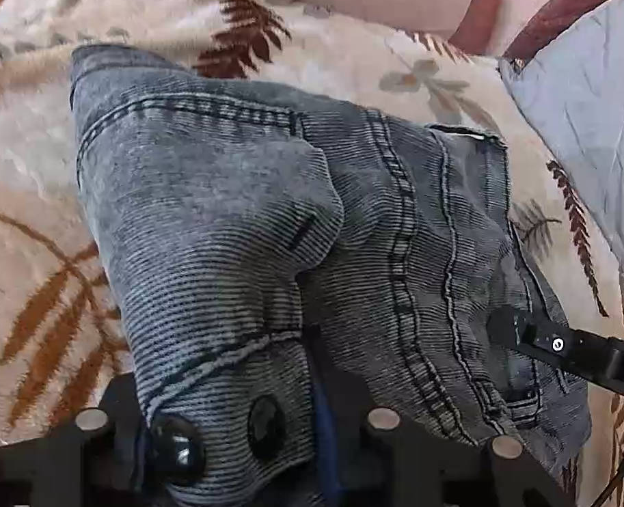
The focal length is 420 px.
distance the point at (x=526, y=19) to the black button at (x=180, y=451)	712 mm.
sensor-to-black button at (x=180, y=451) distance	73 mm.
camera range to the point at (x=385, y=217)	146 mm.
